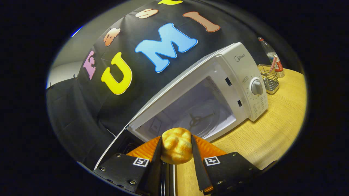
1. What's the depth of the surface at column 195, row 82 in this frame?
16.8cm
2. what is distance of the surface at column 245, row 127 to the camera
20.1cm
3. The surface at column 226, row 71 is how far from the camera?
15.3cm
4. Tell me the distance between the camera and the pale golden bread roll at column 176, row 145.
11.4cm
